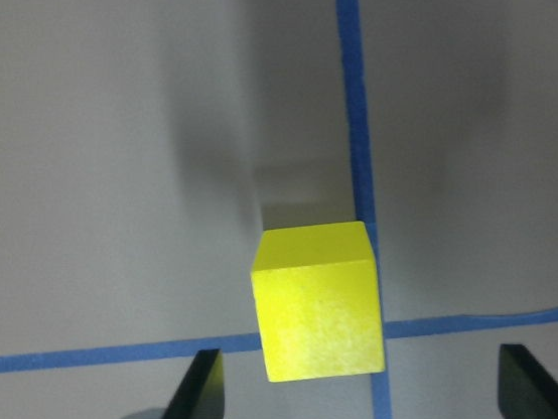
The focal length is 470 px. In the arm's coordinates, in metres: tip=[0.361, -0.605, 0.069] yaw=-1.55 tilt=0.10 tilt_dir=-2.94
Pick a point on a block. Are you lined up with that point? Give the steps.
Block: at (313, 272)
Where the gripper would land: (352, 319)
Error right in the picture ≈ -0.016 m
Error up in the picture ≈ 0.020 m
Picture right, in the arm's axes = (cos(yaw), sin(yaw)) = (cos(-1.55), sin(-1.55)) = (0.021, -1.000)
Picture up, in the arm's axes = (-sin(yaw), cos(yaw)) = (1.000, 0.021)
Move = error right × picture right + error up × picture up = -0.016 × (0.021, -1.000) + 0.020 × (1.000, 0.021) = (0.020, 0.016) m
New position = tip + move = (0.361, -0.605) + (0.020, 0.016) = (0.381, -0.589) m
Length of the move = √(0.020² + 0.016²) = 0.026 m
Lined up (within 0.02 m)? 0.026 ≥ 0.02, so no
